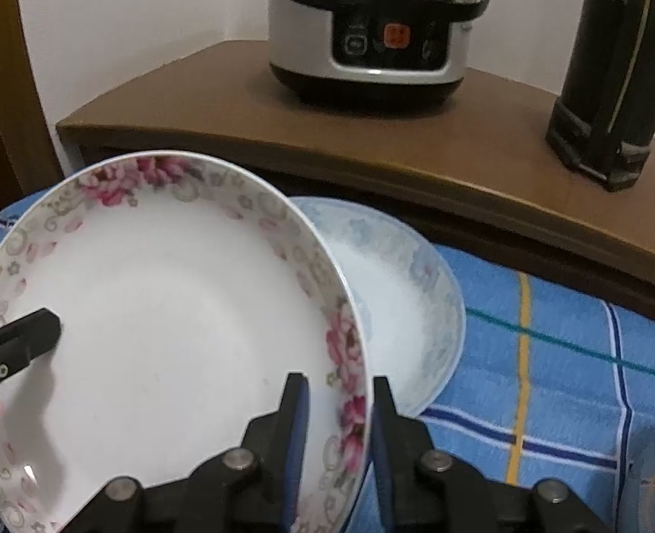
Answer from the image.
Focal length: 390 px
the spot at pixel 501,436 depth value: 17.5 cm
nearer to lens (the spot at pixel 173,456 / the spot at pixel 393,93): The spot at pixel 173,456
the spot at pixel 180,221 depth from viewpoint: 14.8 cm
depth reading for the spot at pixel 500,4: 44.9 cm
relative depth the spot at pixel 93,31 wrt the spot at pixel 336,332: 23.8 cm
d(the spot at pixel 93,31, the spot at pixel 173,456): 51.3 cm
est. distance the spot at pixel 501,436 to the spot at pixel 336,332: 12.4 cm
